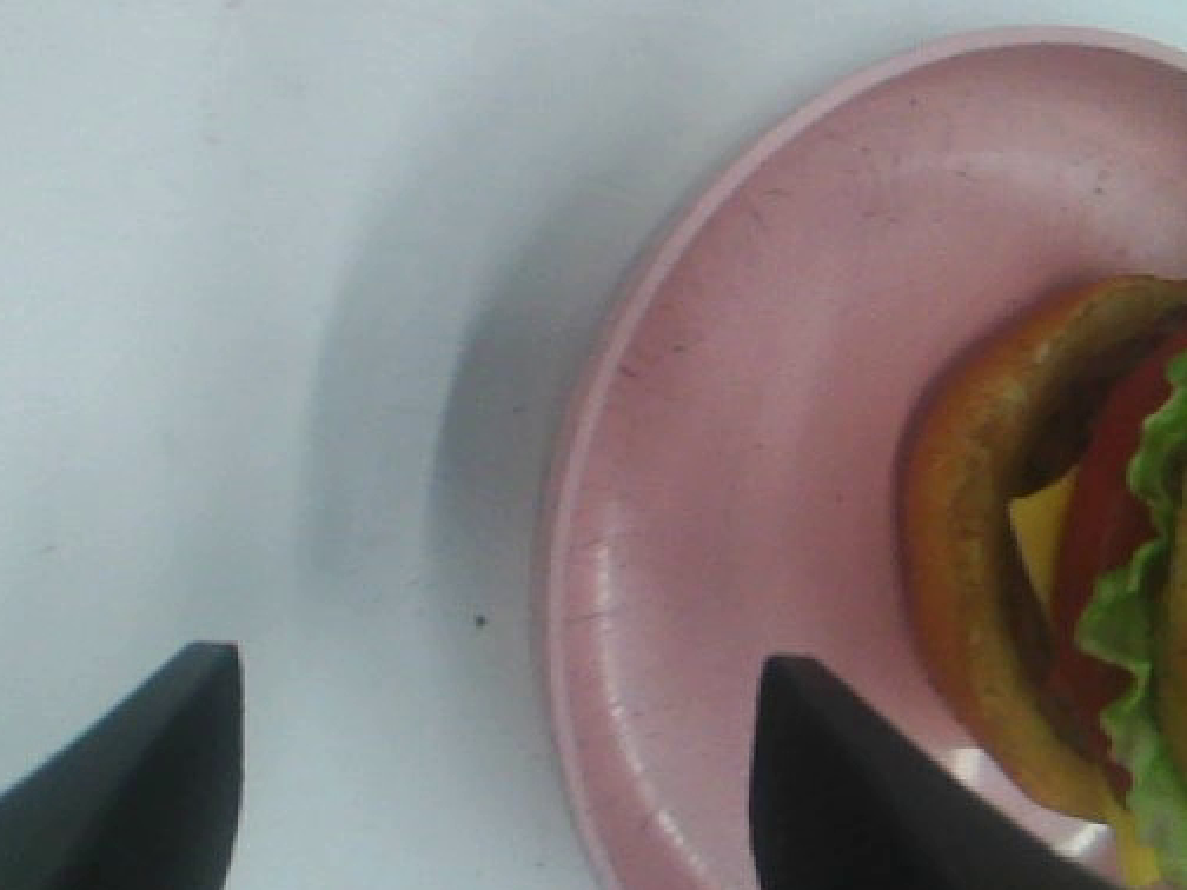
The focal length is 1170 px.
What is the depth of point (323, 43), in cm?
19.2
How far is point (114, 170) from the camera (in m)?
0.183
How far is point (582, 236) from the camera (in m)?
0.210
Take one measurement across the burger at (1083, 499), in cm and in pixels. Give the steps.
Real span ≈ 9.3 cm
Opposite edges: (1083, 283), (1083, 818)
Apparent span = 818 − 283 = 535 px
